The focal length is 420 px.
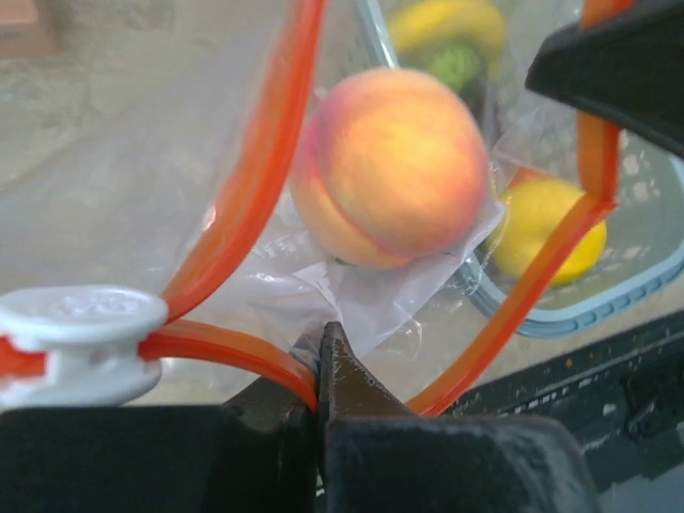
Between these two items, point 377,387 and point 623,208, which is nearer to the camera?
point 377,387

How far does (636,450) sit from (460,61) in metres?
0.45

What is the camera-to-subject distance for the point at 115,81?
36.5 cm

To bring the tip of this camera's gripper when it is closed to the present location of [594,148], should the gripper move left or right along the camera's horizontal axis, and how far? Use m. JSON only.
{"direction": "right", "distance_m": 0.088}

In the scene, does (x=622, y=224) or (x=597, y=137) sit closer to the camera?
(x=597, y=137)

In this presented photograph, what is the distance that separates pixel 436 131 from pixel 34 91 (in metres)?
0.37

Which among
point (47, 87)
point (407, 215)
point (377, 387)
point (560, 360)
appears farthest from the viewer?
point (560, 360)

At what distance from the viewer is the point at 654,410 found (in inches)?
17.89

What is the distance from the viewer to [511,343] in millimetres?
436

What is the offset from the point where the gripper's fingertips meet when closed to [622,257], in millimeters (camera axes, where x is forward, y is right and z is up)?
(165, 218, 27)

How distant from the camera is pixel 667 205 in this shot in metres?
0.30

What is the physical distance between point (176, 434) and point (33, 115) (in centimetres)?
42.2

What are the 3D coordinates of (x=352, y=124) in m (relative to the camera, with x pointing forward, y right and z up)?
(0.144, 0.002, 0.047)

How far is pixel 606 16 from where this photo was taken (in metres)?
0.11

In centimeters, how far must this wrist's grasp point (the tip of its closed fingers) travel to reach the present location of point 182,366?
24.9

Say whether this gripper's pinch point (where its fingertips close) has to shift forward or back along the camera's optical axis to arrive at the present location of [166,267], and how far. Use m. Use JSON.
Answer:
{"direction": "forward", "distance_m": 0.217}

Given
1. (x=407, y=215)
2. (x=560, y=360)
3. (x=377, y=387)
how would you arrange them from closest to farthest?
(x=377, y=387), (x=407, y=215), (x=560, y=360)

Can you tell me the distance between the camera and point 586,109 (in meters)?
0.12

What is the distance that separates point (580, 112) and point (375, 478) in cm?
13.8

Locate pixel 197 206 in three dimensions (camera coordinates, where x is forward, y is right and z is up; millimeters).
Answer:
(381, -138, 49)

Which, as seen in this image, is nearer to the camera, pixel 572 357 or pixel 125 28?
pixel 125 28

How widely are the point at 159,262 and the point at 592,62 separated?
0.35 metres

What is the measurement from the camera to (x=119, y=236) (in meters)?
0.35

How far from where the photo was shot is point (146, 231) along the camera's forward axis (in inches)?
14.33

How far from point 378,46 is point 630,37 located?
0.17 meters

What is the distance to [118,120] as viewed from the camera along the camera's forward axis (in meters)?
0.36

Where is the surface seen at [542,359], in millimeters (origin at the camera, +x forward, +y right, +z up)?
(442, 209, -106)
